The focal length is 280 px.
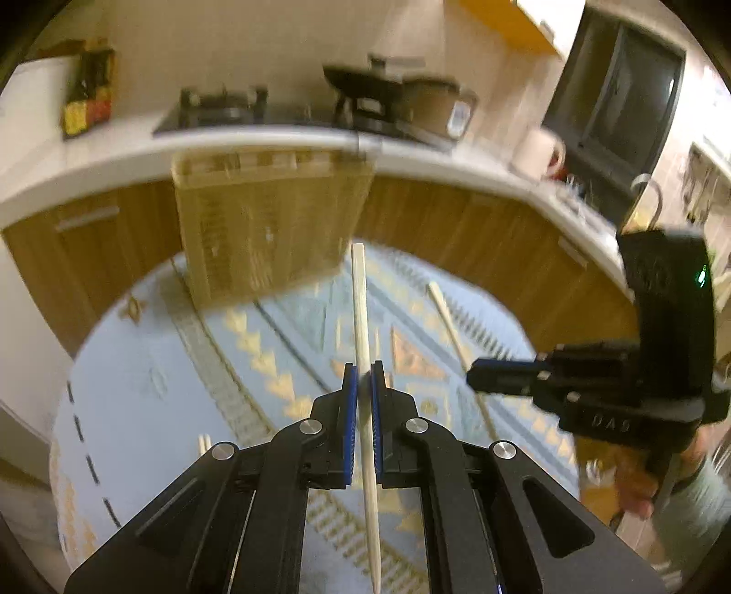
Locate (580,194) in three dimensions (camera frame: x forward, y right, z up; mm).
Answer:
(1131, 1198, 604)

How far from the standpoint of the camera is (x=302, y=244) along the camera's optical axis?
271 mm

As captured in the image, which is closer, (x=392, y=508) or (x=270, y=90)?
(x=392, y=508)

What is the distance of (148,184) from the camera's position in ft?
1.025

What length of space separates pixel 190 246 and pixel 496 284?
1.120m

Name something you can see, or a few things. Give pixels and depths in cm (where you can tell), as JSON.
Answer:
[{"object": "tan slotted basket", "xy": [270, 229], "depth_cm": 23.3}, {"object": "white counter", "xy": [137, 156]}, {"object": "pale wooden chopstick", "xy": [360, 302], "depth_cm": 14.3}, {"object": "patterned blue cloth", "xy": [151, 379], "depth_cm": 19.2}]

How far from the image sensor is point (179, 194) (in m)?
0.162

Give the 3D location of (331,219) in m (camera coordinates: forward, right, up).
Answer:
(0.272, -0.033, 0.084)

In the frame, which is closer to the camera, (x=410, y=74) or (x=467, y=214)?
(x=467, y=214)

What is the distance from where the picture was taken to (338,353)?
0.274m

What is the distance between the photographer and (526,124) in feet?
3.631

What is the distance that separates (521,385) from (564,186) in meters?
1.556

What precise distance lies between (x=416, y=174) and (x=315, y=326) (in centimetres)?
45.7

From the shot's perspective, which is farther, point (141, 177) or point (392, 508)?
point (141, 177)

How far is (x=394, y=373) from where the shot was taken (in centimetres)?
27.7

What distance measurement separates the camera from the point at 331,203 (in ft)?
0.830

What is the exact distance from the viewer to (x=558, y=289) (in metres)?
0.843

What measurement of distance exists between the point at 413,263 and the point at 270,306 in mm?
223
